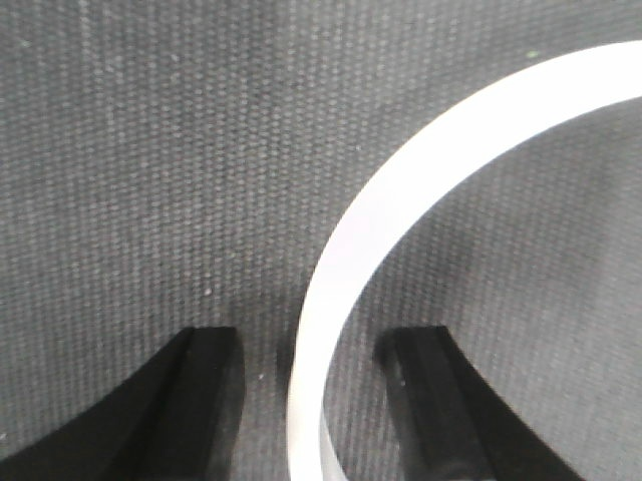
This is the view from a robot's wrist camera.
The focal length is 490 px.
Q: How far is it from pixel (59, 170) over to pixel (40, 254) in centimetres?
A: About 2.0 centimetres
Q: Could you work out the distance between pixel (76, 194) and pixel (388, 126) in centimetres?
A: About 6.7 centimetres
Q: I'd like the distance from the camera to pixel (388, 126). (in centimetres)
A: About 10.0 centimetres
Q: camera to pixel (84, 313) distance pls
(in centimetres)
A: About 11.5 centimetres
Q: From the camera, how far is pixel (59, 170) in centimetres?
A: About 10.5 centimetres
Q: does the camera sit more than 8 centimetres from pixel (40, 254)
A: Yes
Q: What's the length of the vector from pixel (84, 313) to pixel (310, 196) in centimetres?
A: About 5.9 centimetres
